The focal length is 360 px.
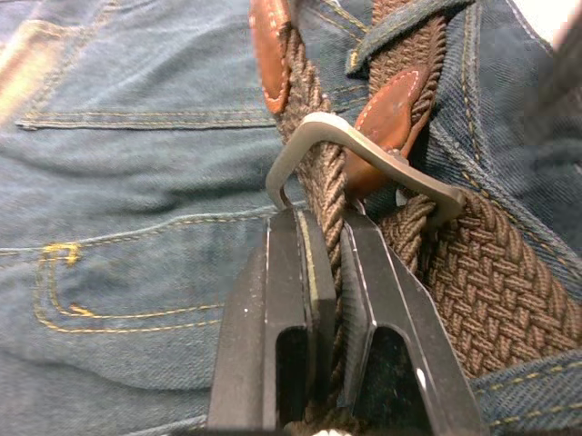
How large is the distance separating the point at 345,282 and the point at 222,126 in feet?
0.432

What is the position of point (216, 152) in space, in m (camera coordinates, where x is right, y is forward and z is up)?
(-0.034, 0.169, 0.030)

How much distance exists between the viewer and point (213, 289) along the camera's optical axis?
13.2 centimetres

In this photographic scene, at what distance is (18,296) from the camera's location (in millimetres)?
146

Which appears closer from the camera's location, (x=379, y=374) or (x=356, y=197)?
(x=379, y=374)

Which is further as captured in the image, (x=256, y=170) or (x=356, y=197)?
(x=256, y=170)

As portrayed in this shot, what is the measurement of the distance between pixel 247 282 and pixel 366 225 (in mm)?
28

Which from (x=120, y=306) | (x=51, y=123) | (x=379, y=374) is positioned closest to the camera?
(x=379, y=374)

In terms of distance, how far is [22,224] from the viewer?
6.51 inches

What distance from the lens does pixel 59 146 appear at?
193 mm

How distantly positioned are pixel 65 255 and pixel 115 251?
0.077 feet

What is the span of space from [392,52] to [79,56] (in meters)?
0.223

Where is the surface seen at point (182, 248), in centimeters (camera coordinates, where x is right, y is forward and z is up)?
(-4.2, 14.2, -1.3)

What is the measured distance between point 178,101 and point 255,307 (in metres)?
0.168

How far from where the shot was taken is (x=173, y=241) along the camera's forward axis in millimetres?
145

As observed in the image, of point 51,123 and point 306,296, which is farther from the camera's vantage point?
point 51,123

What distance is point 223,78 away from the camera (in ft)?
0.658

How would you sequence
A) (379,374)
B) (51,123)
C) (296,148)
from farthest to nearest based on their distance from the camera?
1. (51,123)
2. (296,148)
3. (379,374)

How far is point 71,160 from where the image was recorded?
18.5cm

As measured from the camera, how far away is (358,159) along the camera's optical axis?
86mm

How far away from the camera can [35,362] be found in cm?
13.3

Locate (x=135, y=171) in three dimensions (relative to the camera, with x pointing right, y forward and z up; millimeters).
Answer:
(-74, 172, 22)

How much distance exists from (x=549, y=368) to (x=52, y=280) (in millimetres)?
170
